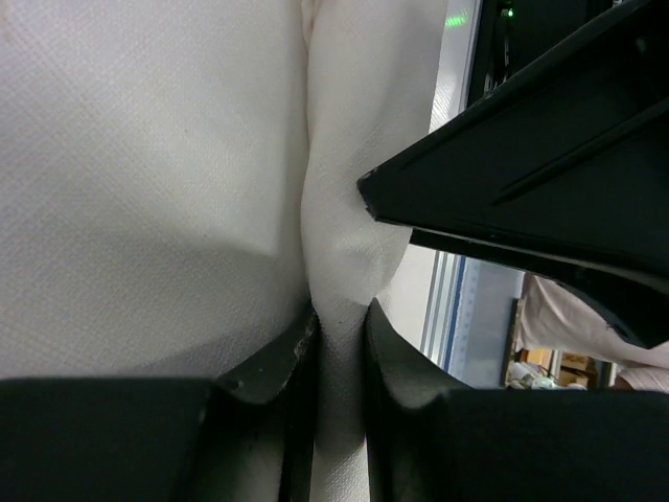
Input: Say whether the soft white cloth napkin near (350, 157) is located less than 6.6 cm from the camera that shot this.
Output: No.
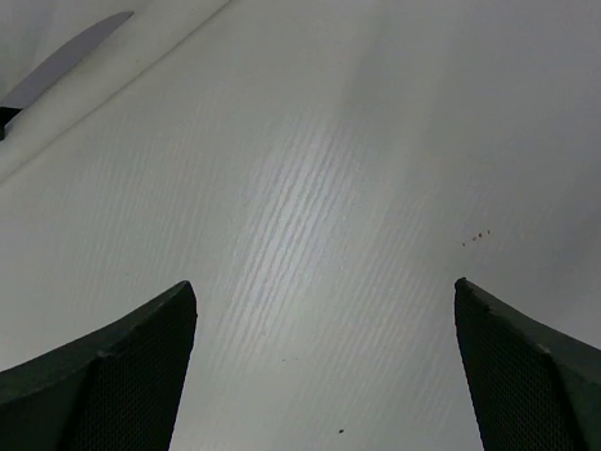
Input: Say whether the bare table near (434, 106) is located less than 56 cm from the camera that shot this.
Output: Yes.
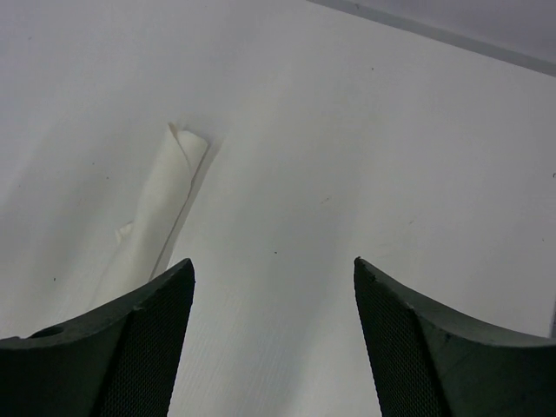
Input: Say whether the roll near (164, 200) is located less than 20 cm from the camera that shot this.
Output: No.
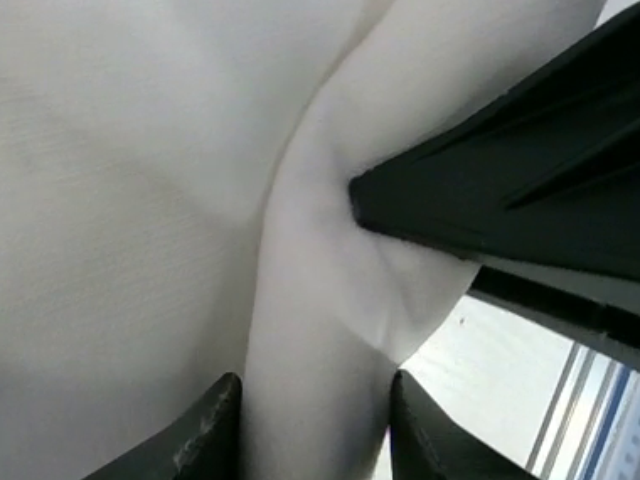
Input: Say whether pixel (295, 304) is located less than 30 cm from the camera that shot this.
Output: Yes.
